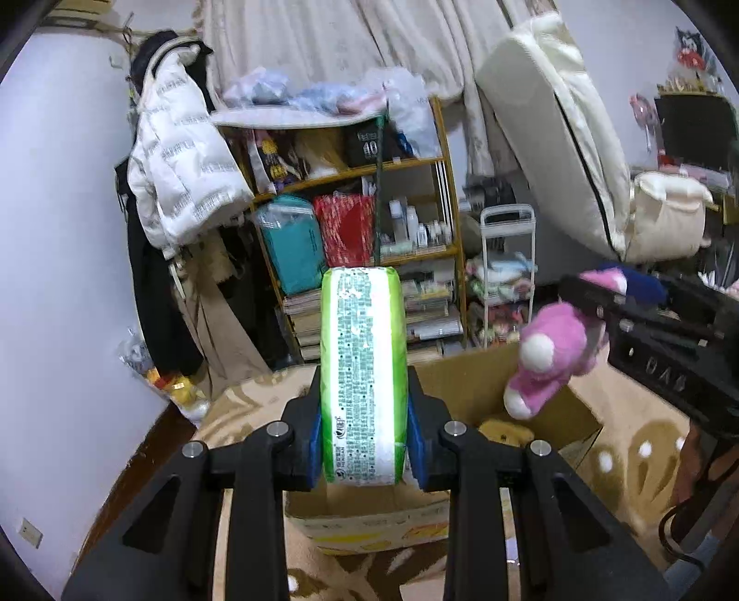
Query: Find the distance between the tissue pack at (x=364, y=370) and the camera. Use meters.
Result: 0.09 m
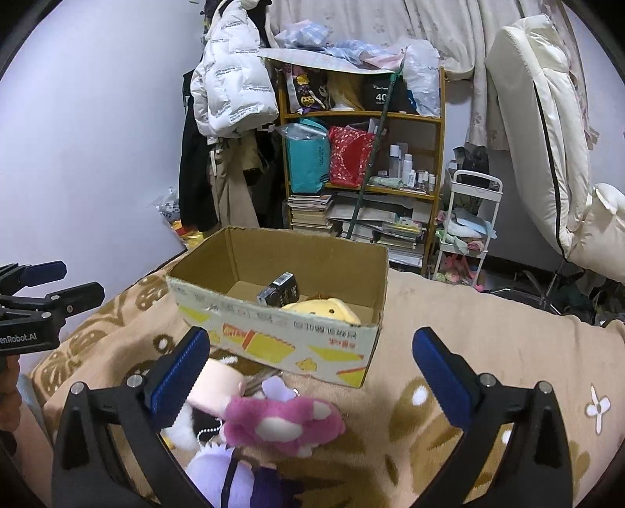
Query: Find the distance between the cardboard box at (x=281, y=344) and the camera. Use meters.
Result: 0.24 m
